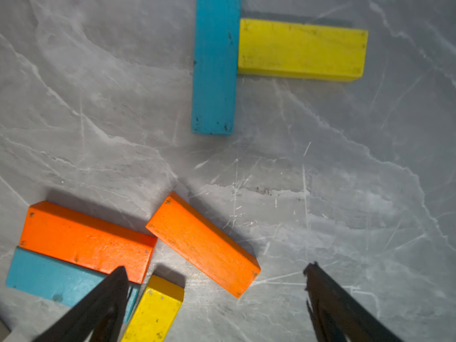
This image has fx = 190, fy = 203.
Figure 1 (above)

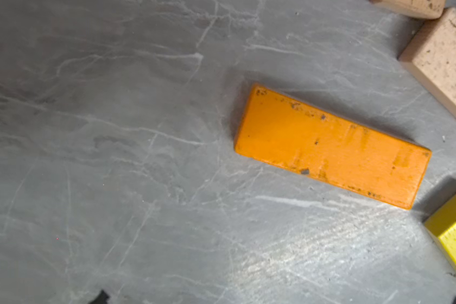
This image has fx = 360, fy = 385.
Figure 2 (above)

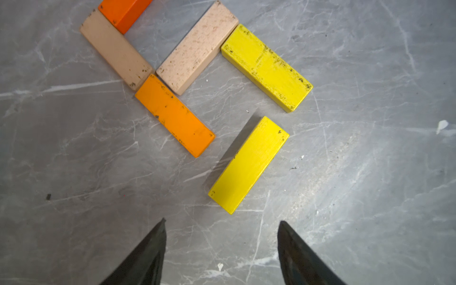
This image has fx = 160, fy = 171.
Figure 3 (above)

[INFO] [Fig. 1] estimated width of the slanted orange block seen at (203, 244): 0.032 m.
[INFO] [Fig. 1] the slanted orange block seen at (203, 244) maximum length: 0.089 m.
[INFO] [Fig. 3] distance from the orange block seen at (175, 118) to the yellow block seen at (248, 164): 0.083 m.
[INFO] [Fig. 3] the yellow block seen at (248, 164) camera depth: 0.150 m.
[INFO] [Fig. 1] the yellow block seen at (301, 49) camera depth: 0.132 m.
